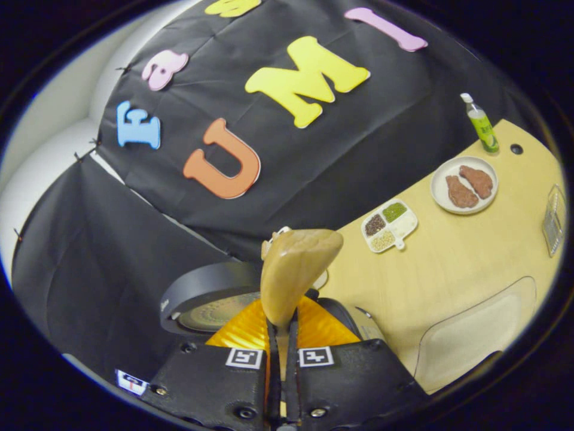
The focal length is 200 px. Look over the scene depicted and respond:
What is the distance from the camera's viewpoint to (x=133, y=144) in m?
0.57

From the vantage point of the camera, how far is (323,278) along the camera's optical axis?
56.9 cm

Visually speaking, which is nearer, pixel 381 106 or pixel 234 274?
pixel 234 274

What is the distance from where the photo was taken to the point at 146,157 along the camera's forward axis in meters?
0.60

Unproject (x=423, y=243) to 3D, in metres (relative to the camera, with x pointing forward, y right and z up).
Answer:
(0.384, 0.342, -0.077)

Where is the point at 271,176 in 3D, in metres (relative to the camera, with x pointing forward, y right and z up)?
(0.693, -0.057, 0.164)

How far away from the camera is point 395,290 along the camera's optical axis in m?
0.37

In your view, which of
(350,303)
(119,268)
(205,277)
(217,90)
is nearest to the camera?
(205,277)

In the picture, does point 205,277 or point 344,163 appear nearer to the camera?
point 205,277

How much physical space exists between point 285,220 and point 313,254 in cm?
70.9

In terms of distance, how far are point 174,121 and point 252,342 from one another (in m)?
0.81

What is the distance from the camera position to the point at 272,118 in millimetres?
569

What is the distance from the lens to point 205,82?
485mm

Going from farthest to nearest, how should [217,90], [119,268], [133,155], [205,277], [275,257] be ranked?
1. [119,268]
2. [133,155]
3. [217,90]
4. [205,277]
5. [275,257]

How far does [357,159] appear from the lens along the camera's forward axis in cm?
59.8

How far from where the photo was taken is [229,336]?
0.260 ft

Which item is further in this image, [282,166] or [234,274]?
[282,166]

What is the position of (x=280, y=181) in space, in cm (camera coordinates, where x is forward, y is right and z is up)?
(69.8, -2.2, 14.4)

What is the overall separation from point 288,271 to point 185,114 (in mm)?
767

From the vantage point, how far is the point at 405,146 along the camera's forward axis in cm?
52.1

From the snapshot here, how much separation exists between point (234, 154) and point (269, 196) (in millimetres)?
229

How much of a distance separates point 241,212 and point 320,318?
70.8 cm

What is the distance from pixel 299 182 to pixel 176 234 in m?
0.58
